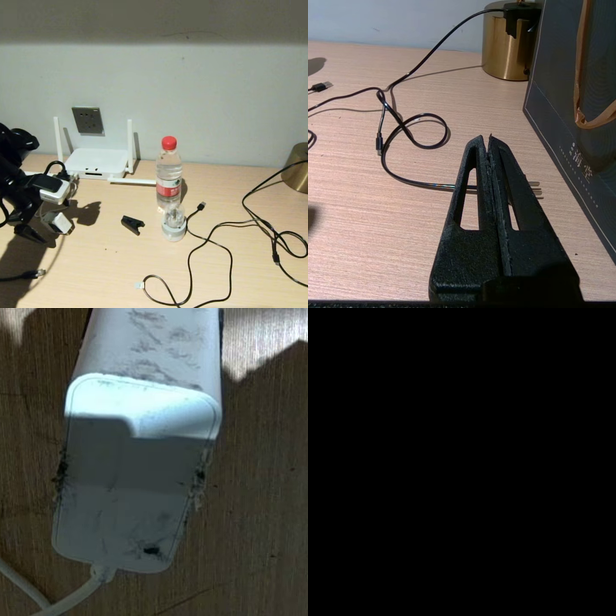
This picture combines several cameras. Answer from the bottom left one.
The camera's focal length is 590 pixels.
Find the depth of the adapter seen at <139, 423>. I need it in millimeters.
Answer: 103 millimeters
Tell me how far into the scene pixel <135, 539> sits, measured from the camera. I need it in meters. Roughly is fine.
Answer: 0.12 meters
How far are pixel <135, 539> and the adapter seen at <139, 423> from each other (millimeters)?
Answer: 27 millimeters
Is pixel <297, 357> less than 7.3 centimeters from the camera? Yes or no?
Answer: No
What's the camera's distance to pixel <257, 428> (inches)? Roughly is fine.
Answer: 7 inches
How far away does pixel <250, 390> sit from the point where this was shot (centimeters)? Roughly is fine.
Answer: 16 centimeters
